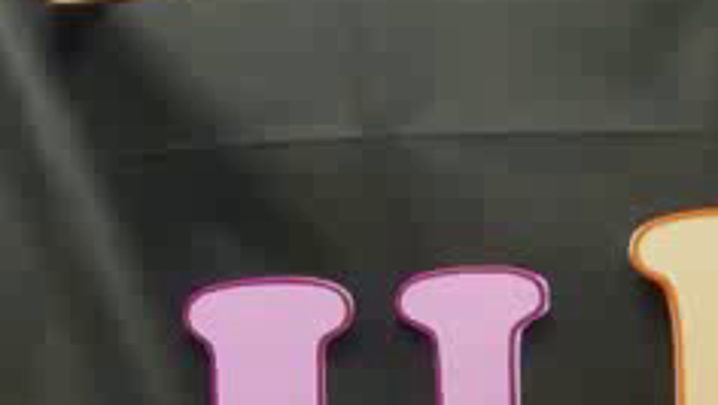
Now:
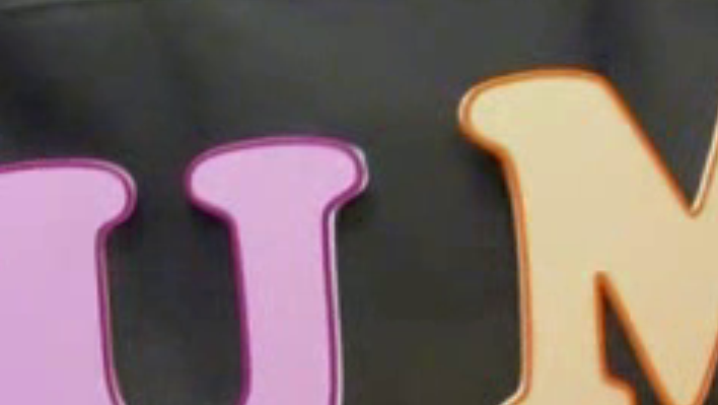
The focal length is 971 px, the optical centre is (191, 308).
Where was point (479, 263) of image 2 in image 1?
[642, 376]
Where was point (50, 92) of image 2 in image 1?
[281, 218]
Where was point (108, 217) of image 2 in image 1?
[329, 329]
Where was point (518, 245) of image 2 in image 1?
[676, 362]
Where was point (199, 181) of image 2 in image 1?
[407, 301]
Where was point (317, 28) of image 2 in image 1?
[515, 167]
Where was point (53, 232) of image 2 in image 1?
[282, 340]
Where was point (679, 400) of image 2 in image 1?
out of view
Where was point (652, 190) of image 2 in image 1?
out of view
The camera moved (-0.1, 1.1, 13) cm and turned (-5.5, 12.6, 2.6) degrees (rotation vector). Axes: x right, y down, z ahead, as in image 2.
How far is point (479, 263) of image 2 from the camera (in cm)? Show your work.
In image 1: (642, 376)
Lens distortion: too large to triangulate
Depth ≈ 67.0 cm
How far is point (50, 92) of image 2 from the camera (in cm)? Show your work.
In image 1: (281, 218)
Lens distortion: too large to triangulate
Depth ≈ 71.7 cm
